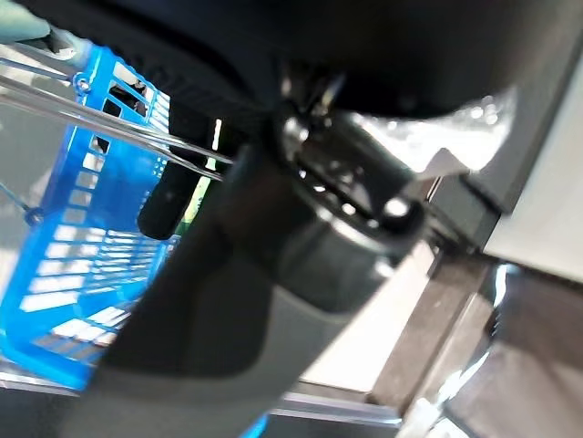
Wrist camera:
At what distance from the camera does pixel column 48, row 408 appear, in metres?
0.393 metres
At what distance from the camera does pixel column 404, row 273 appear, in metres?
0.880 metres
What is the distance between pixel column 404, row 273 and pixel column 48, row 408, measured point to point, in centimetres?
87.0 centimetres
